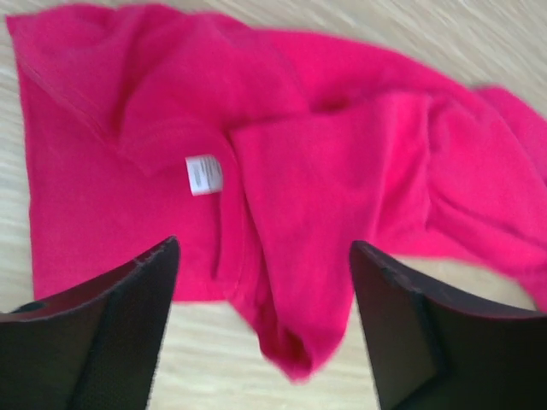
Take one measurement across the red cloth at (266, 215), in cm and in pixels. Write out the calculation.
Actual size ≈ 21.4 cm
Endpoints: (246, 319), (303, 33)
Size in pixels = √((303 − 246)² + (319 − 33)²) = 292 px
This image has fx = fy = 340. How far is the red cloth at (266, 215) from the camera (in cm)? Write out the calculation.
Distance = focal length × actual size / size in pixels = 340 × 21.4 / 292 = 24.9 cm
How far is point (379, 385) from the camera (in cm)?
11.5
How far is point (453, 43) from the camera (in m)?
0.294
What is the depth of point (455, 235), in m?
0.320
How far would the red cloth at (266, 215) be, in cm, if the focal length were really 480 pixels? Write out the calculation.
Distance = focal length × actual size / size in pixels = 480 × 21.4 / 292 = 35.2 cm
